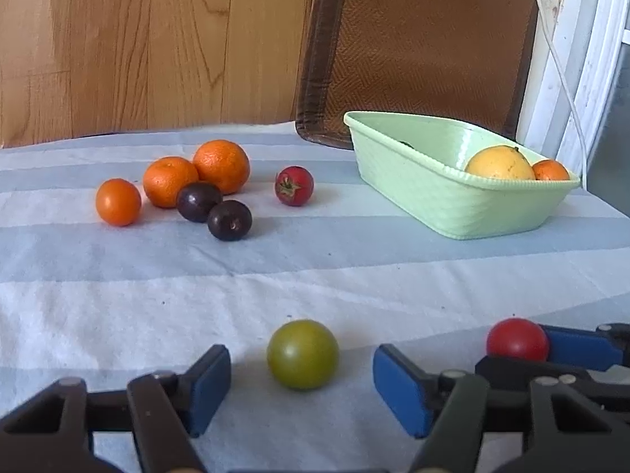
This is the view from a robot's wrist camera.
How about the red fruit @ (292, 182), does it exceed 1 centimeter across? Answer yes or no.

Yes

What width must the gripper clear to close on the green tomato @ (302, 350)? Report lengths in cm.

My estimate is 2.7 centimeters.

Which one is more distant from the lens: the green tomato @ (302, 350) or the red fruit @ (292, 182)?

the red fruit

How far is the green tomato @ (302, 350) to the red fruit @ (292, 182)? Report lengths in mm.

They're about 160 millimeters apart.

